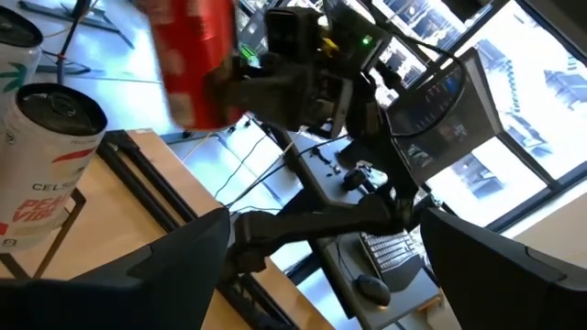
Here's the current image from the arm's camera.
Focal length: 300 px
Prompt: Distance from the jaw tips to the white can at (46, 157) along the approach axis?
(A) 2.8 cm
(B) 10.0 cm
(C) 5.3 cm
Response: (B) 10.0 cm

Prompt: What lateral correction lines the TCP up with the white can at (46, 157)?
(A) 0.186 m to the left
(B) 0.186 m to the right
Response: (A) 0.186 m to the left

